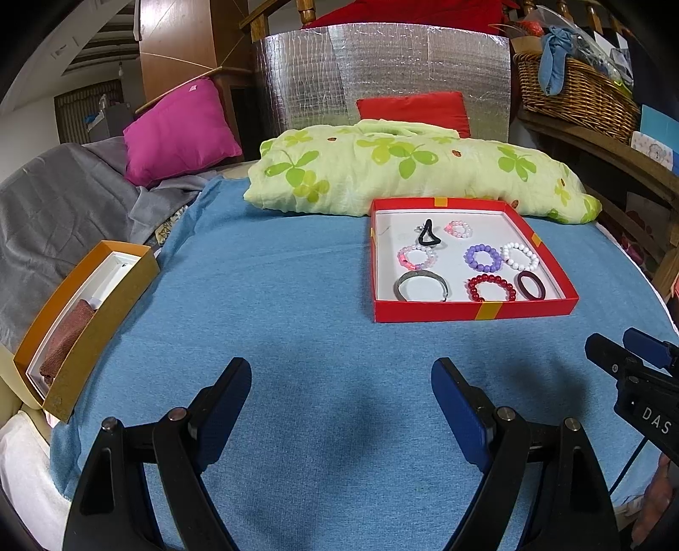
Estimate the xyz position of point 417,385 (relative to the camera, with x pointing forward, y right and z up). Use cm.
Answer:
(21.7, 7.1, -8.5)

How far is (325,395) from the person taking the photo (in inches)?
8.67

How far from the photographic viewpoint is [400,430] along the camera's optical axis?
189mm

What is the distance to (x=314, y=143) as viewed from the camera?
1.571 feet

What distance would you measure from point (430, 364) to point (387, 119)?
901mm

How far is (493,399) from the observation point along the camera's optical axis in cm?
19.0

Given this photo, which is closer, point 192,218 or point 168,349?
point 168,349

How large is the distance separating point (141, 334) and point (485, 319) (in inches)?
18.10

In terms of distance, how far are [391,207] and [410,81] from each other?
72.8cm

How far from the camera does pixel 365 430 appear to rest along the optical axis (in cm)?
19.4

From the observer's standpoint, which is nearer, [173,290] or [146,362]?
[146,362]

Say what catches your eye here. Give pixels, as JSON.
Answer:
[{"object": "brown folded cloth", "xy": [68, 339]}]

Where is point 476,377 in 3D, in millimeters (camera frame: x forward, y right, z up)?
(210, 128, -81)

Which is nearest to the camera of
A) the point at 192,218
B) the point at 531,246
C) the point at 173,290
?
the point at 531,246

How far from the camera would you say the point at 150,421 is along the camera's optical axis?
20.6 cm

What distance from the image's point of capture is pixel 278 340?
0.27 meters

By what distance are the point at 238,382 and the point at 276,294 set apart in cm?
24.3

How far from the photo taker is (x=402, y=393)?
0.699 ft
